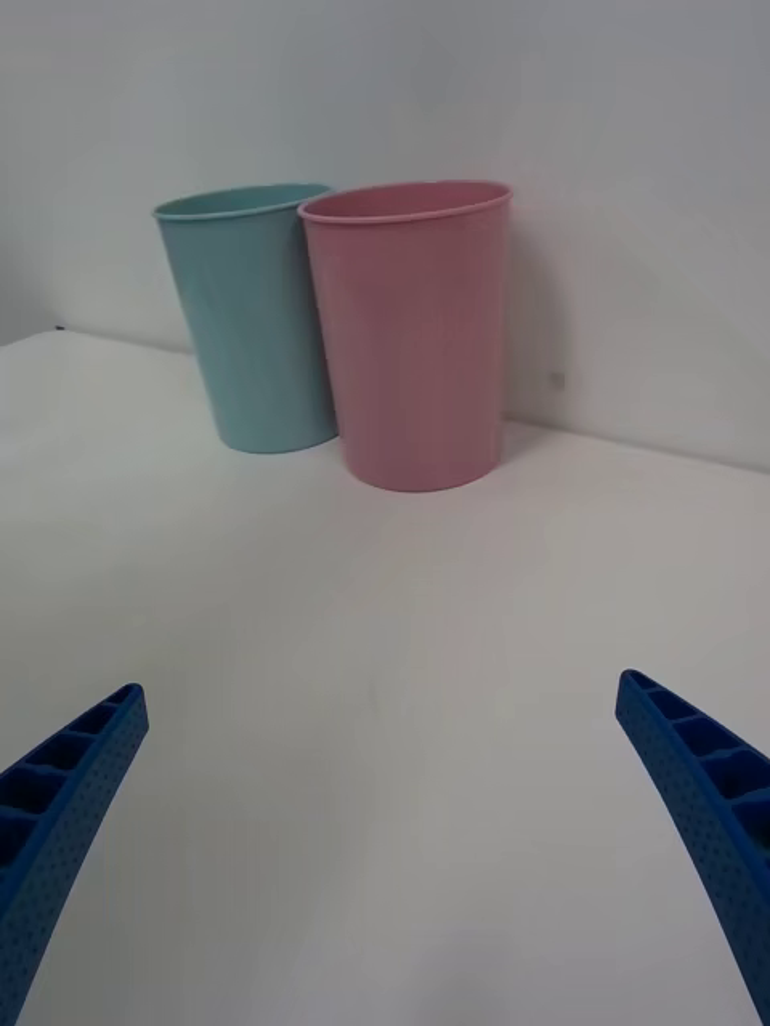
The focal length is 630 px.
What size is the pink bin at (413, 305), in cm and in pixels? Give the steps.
Physical size ~ 26.2 cm
Opposite edges: (404, 183), (404, 489)
Size in the image = 489 - 183 = 306 px
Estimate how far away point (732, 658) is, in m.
0.366
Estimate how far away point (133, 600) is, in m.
0.457
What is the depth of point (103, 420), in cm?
72.9
